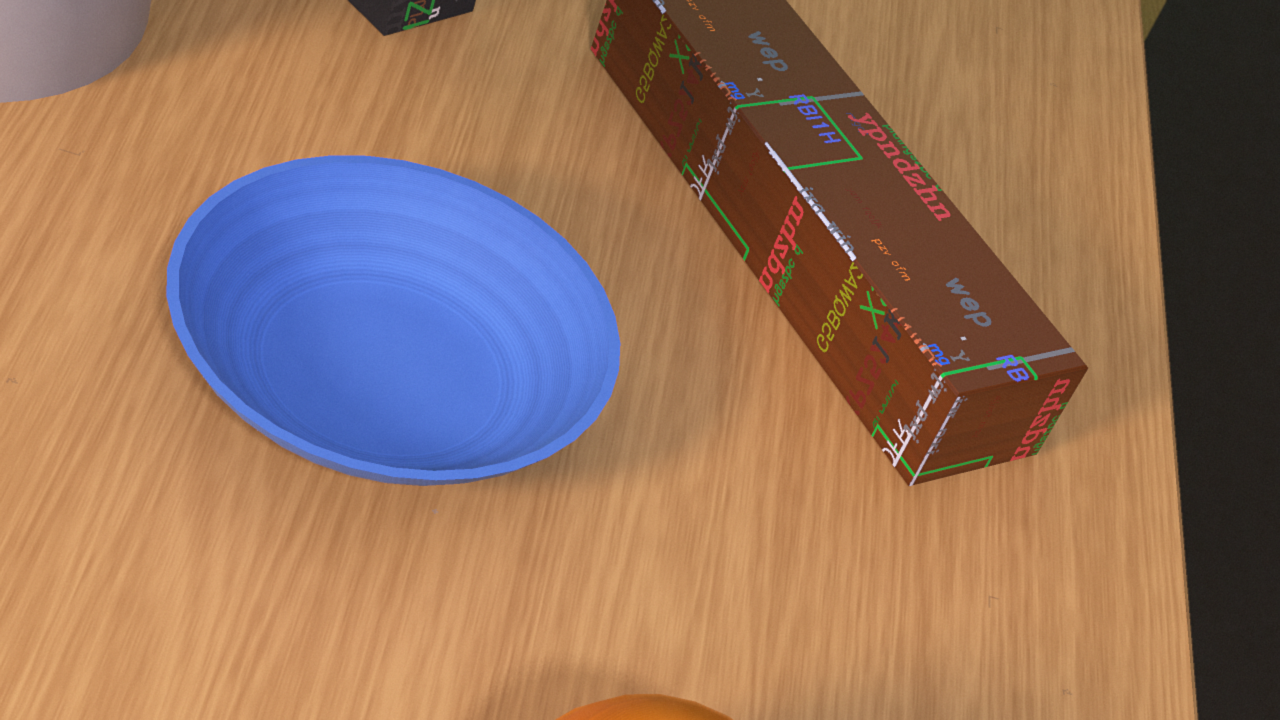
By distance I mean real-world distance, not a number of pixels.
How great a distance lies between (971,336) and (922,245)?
37 millimetres

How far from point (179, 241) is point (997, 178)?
29.3cm

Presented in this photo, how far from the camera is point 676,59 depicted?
66.2 cm

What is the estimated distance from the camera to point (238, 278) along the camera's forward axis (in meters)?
0.568

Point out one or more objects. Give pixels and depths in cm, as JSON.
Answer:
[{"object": "box", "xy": [844, 232], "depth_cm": 61.0}]

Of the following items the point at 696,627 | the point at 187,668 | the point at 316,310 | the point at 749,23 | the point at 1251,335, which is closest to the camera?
the point at 187,668

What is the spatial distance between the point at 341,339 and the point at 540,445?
0.067 metres

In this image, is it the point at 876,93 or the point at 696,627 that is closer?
the point at 696,627

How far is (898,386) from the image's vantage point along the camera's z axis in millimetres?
595

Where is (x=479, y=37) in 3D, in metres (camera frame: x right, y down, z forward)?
(-0.052, -0.104, 0.693)

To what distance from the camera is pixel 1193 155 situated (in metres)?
1.600

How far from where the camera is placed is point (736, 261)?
0.649 meters

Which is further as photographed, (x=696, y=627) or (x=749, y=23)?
(x=749, y=23)

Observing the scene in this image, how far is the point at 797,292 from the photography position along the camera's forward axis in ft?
2.061

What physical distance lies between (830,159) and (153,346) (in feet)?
0.673

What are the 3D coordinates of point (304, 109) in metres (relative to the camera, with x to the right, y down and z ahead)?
(-0.100, -0.075, 0.642)

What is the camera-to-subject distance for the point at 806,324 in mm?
627

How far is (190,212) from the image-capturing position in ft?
1.958
